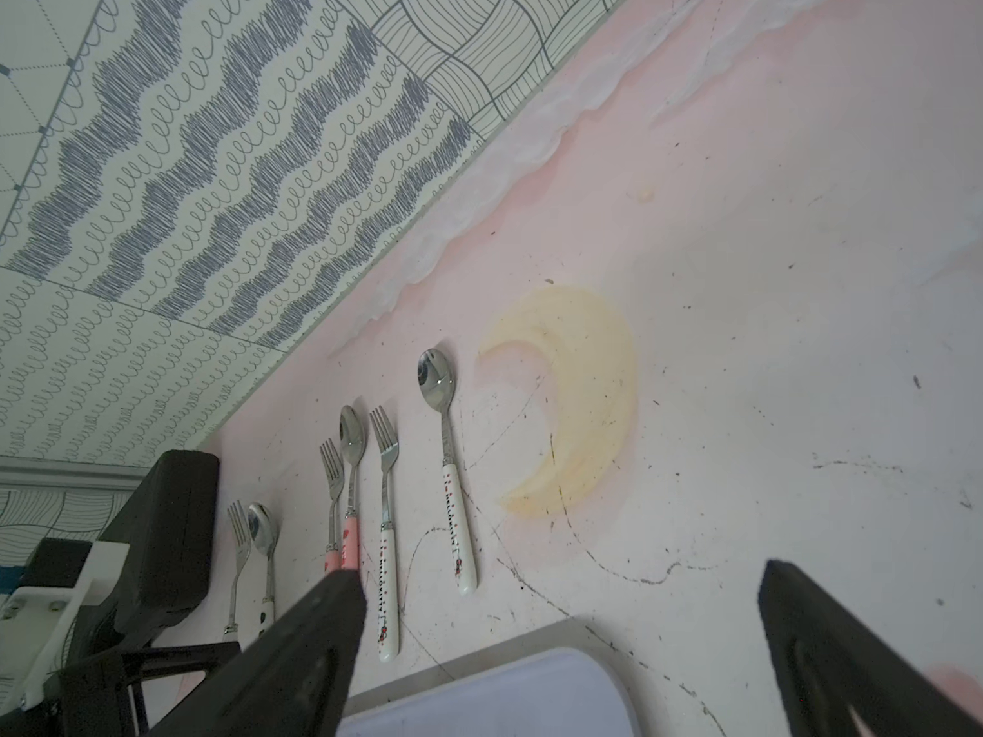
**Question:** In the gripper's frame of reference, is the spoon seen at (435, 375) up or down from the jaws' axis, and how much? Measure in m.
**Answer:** The up/down move of the end effector in its own frame that lines it up with the spoon seen at (435, 375) is 0.093 m down.

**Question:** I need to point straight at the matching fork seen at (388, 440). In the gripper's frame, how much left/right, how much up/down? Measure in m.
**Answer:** Aligning the claw with the matching fork seen at (388, 440) in gripper coordinates takes 0.153 m to the left and 0.158 m down.

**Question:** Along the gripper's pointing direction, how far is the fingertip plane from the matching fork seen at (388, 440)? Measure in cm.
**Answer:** Moving straight along its axis, the tool tip reaches the level of the matching fork seen at (388, 440) after 24.7 cm.

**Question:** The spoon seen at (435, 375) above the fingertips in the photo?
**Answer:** Yes.

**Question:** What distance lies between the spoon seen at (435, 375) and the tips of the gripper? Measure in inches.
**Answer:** The separation between the fingertips and the spoon seen at (435, 375) measures 11.0 in.

